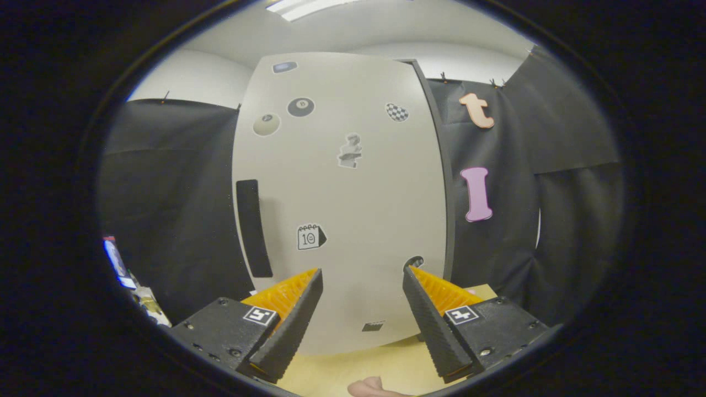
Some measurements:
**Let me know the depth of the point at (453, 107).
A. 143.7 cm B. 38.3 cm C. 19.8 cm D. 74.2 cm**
D

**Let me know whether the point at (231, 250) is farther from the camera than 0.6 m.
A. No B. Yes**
B

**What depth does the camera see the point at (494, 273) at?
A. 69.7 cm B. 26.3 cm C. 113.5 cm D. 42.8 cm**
A

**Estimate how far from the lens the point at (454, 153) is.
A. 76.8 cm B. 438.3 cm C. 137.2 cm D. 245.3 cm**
A

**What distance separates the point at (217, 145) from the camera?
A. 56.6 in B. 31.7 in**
B

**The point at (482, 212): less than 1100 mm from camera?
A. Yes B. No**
A

